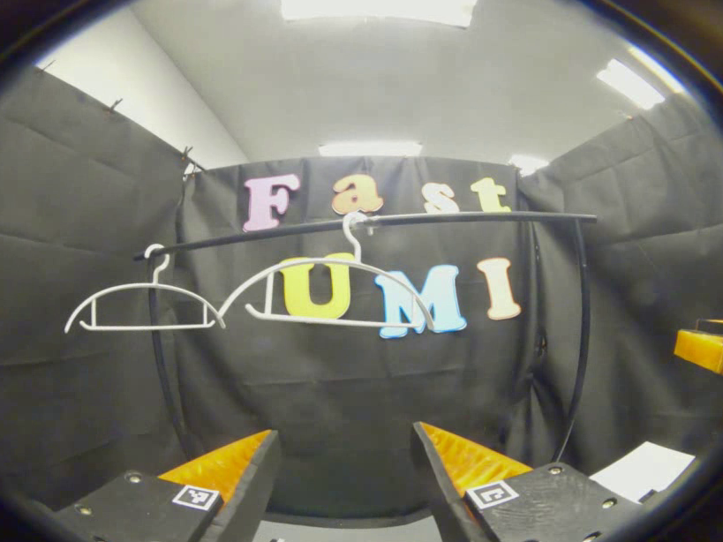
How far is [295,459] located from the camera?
94.8 centimetres

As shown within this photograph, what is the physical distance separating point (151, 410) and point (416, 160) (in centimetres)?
183.0

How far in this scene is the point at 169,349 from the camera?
38.07 inches

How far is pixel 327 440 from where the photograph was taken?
0.992m

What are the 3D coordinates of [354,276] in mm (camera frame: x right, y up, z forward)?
(-30, -28, 1213)

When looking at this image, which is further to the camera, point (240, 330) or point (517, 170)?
point (517, 170)

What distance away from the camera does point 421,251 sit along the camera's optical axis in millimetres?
1252

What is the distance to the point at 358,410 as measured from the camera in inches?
41.23

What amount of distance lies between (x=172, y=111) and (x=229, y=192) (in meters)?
1.167

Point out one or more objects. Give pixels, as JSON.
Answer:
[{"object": "larger-looking hanger", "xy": [325, 290]}, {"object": "white sheet", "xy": [643, 471]}, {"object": "smaller-looking hanger", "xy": [144, 308]}, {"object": "dark clothes rail", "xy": [413, 219]}]

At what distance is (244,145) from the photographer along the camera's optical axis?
8.234 feet

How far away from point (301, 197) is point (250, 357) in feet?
2.794

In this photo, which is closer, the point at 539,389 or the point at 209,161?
the point at 539,389

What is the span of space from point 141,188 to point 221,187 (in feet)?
1.360

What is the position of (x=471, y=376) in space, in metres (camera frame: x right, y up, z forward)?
(0.509, -0.530, 1.128)

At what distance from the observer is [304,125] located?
91.54 inches

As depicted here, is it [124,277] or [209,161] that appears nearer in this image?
[124,277]

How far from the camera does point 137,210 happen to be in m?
0.905
